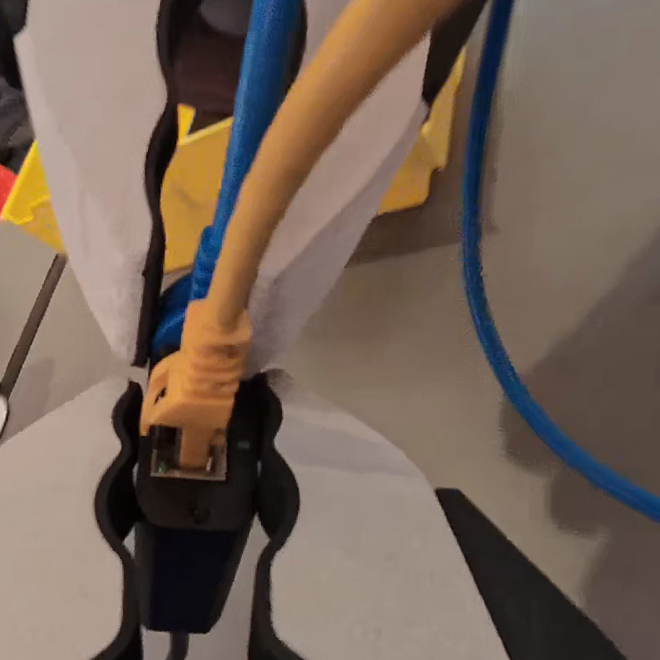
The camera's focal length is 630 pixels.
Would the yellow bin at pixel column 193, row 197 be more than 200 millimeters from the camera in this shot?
yep

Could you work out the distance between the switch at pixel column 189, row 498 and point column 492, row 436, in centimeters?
Just about 21.8 centimeters.

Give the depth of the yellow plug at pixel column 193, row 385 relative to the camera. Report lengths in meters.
It's about 0.092 meters away.

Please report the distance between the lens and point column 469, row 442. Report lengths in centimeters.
The depth is 30.0 centimeters.

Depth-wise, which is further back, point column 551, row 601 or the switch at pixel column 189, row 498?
The switch at pixel column 189, row 498 is the more distant one.

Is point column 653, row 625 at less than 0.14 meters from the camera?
nope

